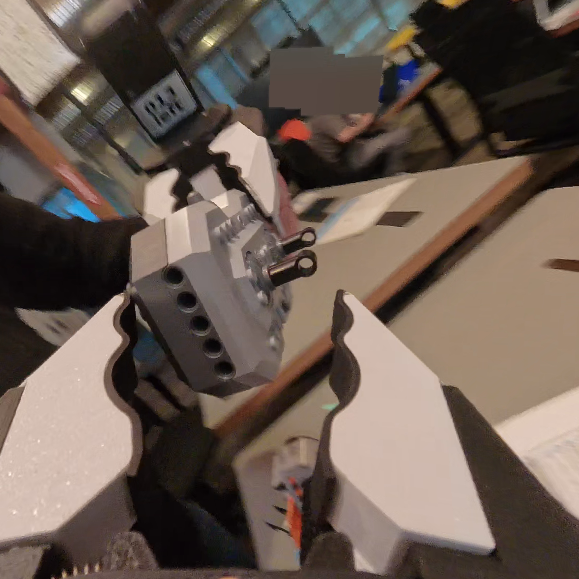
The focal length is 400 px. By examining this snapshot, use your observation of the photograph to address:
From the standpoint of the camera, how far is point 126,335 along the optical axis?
0.330 feet

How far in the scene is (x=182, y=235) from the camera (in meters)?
0.115

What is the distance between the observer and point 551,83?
1.609m

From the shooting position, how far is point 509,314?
2.001ft

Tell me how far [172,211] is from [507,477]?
0.184m

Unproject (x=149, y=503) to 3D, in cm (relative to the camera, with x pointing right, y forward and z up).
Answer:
(-15.9, 40.4, -24.1)

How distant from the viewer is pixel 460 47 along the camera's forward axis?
1.647 m

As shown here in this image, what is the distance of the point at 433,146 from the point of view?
4.106m

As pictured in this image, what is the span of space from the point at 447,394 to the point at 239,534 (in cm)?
159.5

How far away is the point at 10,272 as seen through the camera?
39.0 cm

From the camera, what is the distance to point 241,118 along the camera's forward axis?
260 mm

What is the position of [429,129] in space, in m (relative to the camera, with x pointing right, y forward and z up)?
(1.421, 4.690, 1.659)

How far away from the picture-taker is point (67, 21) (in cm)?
294.3

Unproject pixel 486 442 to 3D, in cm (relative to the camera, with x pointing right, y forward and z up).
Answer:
(3.7, 8.0, -3.0)
